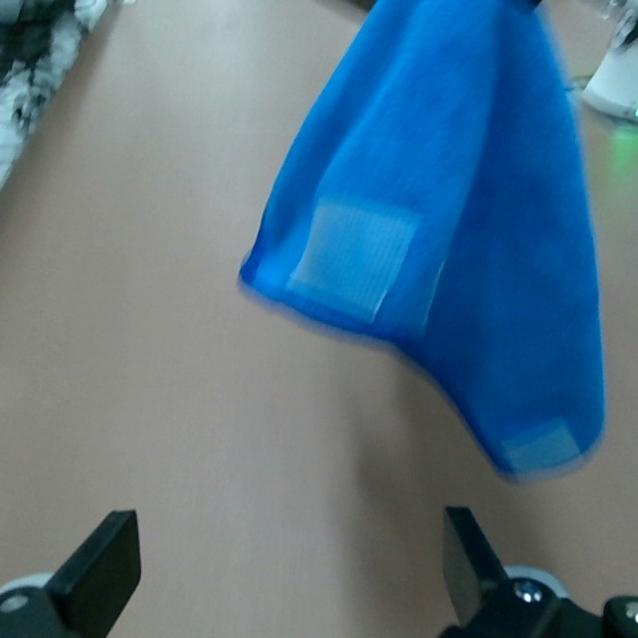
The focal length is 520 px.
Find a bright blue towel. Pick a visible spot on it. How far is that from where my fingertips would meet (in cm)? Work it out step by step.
Where the fingertips would meet: at (293, 519), depth ~ 16.4 cm
Bright blue towel: at (425, 229), depth ~ 20.2 cm
Forward = object depth - fingertip depth = 20.2 - 16.4 = 3.8 cm
Right of the fingertips ~ 5.0 cm
Down from the fingertips ~ -10.0 cm
Straight-line distance = sqrt(forward**2 + right**2 + down**2) = sqrt(3.8**2 + 5.0**2 + (-10.0)**2) = 11.8 cm
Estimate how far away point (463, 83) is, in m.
0.19
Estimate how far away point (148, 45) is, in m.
1.07
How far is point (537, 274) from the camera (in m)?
0.21
